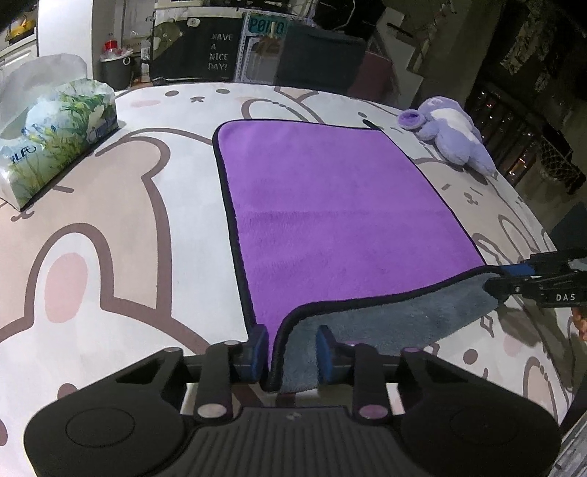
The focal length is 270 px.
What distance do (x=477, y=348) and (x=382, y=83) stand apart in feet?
6.798

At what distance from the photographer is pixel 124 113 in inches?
11.86

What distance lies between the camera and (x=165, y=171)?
0.808 ft

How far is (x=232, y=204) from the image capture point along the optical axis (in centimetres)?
23.3

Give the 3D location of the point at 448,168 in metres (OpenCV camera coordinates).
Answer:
(0.290, -0.185, 0.425)

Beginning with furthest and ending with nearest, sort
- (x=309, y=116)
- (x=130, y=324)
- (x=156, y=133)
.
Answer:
(x=309, y=116) > (x=156, y=133) > (x=130, y=324)

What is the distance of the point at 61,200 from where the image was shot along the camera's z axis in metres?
0.195

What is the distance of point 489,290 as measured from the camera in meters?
0.234

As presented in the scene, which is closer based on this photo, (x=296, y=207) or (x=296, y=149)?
(x=296, y=207)

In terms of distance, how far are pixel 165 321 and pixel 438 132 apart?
551 millimetres

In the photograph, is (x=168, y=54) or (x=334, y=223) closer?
(x=334, y=223)

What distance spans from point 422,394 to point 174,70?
2113 millimetres

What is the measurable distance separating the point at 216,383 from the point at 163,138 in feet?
1.012

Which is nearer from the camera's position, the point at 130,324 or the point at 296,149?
the point at 130,324

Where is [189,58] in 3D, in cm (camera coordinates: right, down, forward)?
(-70.3, -142.3, 136.1)

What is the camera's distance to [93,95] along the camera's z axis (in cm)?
20.7

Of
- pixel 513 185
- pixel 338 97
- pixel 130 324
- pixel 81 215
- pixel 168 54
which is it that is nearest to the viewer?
pixel 130 324

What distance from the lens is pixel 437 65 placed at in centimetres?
205.8

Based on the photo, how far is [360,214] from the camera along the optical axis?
26.6cm

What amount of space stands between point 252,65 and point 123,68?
0.921m

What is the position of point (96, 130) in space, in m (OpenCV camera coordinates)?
(-0.236, -0.166, 0.235)

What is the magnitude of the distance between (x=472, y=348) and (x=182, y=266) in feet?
0.873

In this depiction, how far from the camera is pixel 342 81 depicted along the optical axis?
1.017 metres
